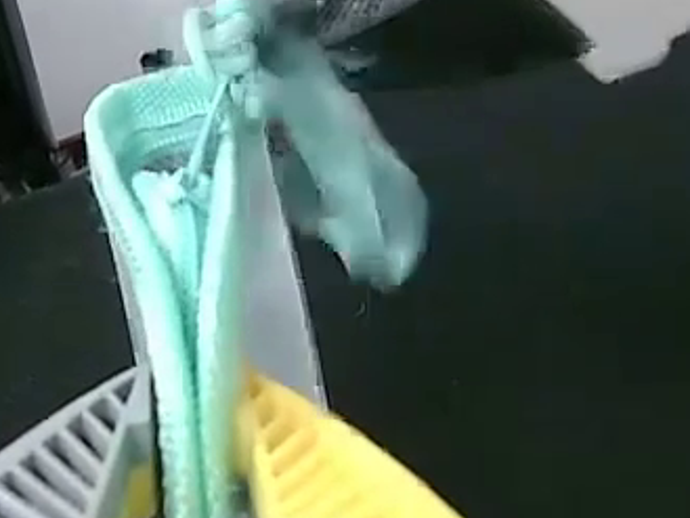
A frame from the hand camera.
which farther the point at (554,114) or the point at (397,349): point at (554,114)
which farther the point at (342,30) or the point at (550,439): point at (550,439)
which farther the point at (38,363) or the point at (607,512): point at (38,363)
sensor-to-point at (382,334) distance (millimeters): 427
